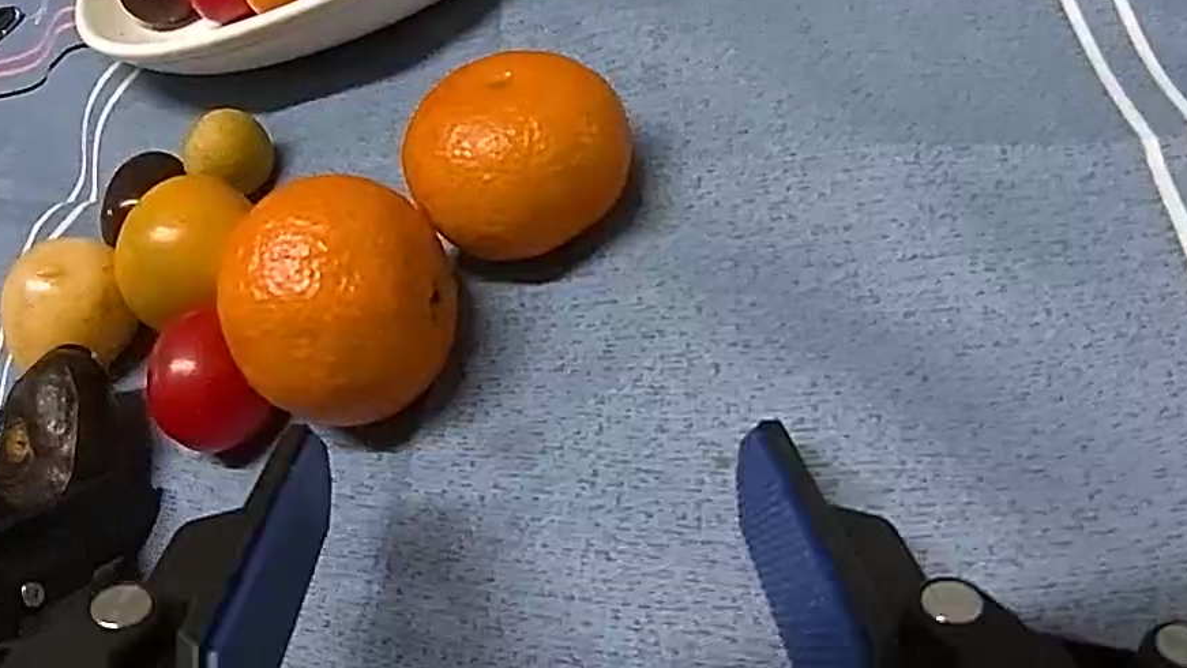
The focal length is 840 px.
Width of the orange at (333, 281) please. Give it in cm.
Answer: 4.3
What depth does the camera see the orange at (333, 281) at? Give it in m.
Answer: 0.135
